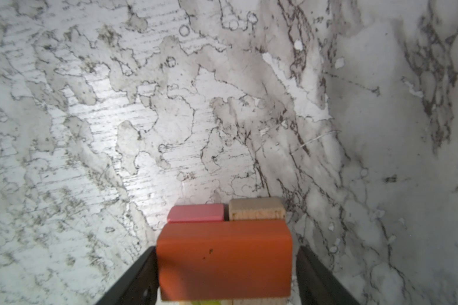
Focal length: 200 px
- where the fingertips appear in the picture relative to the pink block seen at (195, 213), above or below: below
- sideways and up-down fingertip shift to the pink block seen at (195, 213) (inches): left 0.7, up 0.4
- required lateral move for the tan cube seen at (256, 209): right
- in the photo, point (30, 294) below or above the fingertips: below
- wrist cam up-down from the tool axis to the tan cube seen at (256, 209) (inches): up 0.6
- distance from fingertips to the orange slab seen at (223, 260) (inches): 0.3
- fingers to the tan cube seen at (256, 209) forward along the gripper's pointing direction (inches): 0.6
